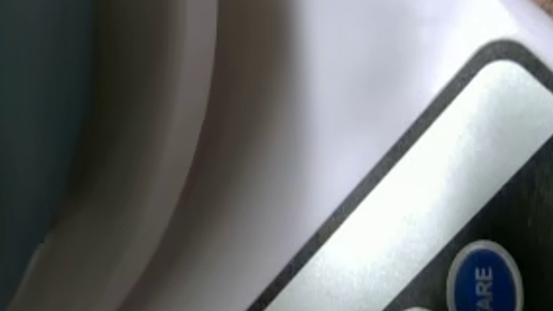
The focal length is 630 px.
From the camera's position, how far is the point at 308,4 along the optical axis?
0.097 meters

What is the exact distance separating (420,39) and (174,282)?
5.5 centimetres

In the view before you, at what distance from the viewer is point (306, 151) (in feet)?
0.317

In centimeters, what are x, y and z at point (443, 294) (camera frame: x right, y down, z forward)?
(2.5, 2.1, 8.9)

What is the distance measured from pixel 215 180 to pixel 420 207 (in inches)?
1.30

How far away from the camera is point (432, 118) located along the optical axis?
3.53 inches

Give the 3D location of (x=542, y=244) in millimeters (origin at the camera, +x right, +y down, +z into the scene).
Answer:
(38, 12, 84)

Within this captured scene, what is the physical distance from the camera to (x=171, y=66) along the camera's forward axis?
0.300 ft

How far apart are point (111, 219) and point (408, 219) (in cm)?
4.4

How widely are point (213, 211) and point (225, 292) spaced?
1.3 cm

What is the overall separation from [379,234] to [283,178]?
1.7 centimetres

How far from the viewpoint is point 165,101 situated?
0.092m

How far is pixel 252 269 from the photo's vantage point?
3.94 inches

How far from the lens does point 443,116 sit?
0.291ft

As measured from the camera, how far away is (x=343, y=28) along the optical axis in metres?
0.095

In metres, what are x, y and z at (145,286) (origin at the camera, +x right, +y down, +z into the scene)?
(-0.021, 0.022, 0.107)

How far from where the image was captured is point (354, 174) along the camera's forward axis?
0.308 feet
